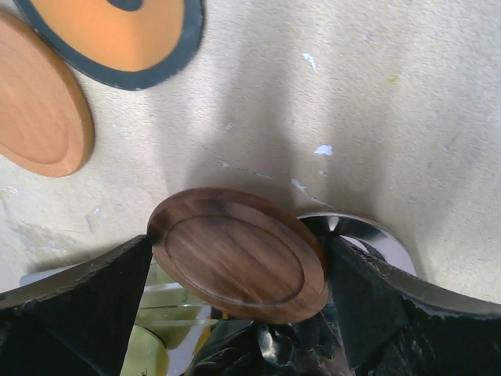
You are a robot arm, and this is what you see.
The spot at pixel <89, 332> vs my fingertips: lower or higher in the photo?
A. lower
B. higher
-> A
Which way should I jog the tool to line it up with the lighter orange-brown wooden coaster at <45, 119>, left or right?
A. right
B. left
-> B
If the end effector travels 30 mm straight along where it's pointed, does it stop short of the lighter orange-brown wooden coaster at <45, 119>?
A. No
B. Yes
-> B
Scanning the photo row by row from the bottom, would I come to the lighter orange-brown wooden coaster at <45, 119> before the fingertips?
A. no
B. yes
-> A
